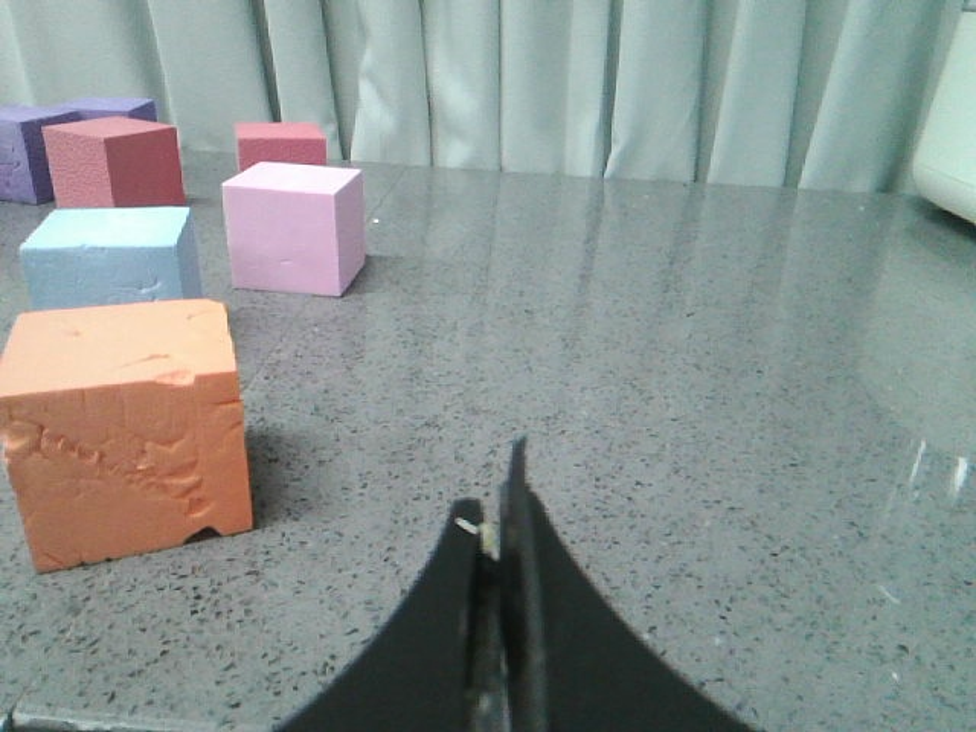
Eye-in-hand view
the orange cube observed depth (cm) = 21.5
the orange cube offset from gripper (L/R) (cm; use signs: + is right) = -10.6
